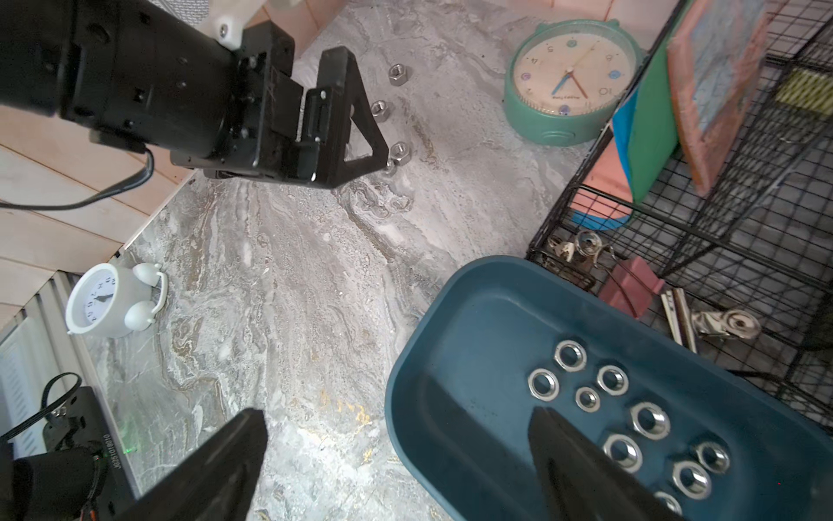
how much distance between gripper fingers and the silver nut at x=400, y=150
Measure in centimetres. -> ~31.8 centimeters
Tell me how far into the scene the round green clock at x=574, y=64 sits, measured from the camera. Measure in centimetres. -> ~30.6 centimeters
Homework: in the wrist camera image, how far above or below the gripper axis is the round green clock at x=574, y=64 (centimetres)? -> 12.1 centimeters up
Relative to the hand, does the round green clock at x=574, y=64 fall on the left or right? -> right
